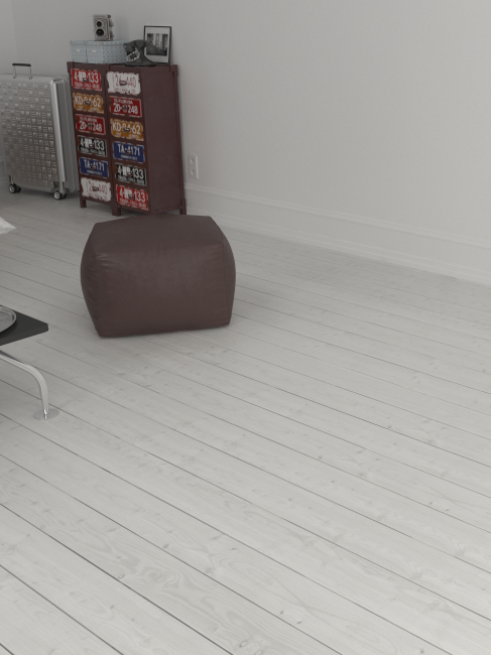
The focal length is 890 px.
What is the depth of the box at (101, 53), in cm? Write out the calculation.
Opposite edges: (70, 51), (126, 51)
Real size ≈ 34.9 cm
Apparent size = 126 - 70 = 56 px
Depth = focal length × real size / apparent size = 890 × 34.9 / 56 = 554.7 cm
